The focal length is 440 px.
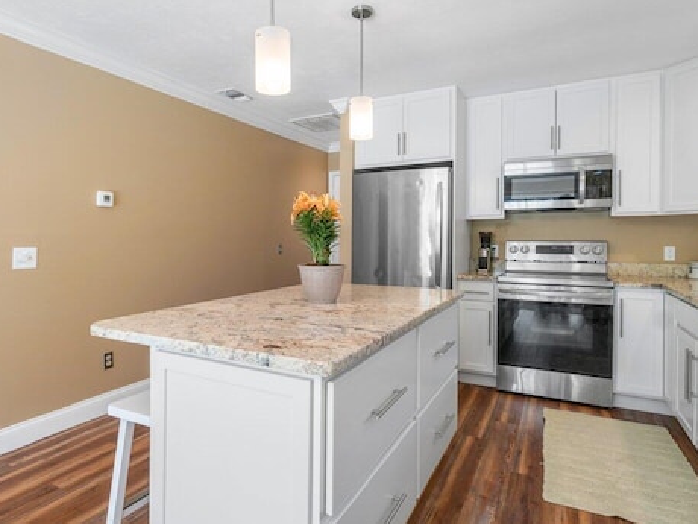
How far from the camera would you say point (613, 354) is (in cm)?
317

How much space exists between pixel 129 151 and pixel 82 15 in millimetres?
913

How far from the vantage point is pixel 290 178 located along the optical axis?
4718 mm

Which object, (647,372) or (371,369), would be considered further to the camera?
(647,372)

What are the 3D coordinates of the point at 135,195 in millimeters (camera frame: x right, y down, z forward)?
(-1546, -485, 3069)

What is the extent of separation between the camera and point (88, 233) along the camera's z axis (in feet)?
9.11

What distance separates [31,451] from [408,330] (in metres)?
2.31

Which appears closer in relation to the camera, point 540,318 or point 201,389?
point 201,389

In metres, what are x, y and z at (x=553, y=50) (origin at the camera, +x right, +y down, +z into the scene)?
(1.31, -1.37, 2.83)

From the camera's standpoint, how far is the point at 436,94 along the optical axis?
3520 mm

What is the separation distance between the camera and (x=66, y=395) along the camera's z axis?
8.85ft

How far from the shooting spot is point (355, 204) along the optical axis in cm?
382

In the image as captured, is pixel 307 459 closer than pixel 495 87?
Yes

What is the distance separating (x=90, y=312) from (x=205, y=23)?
195 cm

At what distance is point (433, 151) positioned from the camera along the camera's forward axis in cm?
355

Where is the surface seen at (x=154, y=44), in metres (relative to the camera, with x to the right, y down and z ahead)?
(-1.24, -1.38, 2.67)

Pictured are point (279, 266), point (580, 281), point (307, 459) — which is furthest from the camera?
point (279, 266)

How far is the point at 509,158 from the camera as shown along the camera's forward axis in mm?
3618

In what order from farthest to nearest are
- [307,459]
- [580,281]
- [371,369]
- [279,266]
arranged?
[279,266], [580,281], [371,369], [307,459]

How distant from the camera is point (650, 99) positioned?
10.6ft

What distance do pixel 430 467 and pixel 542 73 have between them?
2781 mm

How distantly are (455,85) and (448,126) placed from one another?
315 millimetres

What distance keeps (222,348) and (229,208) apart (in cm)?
296
